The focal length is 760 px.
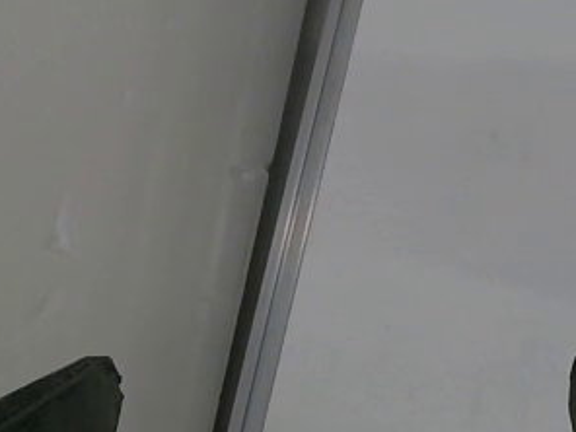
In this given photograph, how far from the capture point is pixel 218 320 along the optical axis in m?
0.512

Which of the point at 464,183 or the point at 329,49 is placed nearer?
the point at 464,183

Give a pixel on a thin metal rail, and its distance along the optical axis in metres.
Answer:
(298,218), 0.464 metres

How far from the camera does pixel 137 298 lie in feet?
1.493

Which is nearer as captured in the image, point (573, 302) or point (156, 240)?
point (573, 302)

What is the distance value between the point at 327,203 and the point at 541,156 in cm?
12.6

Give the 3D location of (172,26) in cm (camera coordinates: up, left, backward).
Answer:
(10.9, 6.6, -46.4)

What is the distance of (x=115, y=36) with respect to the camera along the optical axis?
1.416 feet

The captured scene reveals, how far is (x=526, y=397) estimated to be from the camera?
339 mm

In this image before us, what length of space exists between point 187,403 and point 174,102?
190 mm

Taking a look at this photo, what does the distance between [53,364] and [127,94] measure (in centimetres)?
15.3

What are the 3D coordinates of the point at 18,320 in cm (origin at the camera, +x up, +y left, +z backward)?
(-5.3, 13.4, -39.3)

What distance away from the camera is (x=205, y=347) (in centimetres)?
50.3

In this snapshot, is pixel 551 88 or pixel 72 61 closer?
pixel 551 88

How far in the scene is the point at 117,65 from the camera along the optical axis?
434mm

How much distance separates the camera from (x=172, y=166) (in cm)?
47.0

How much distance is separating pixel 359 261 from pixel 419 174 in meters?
0.058

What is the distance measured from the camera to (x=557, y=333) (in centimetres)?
33.9
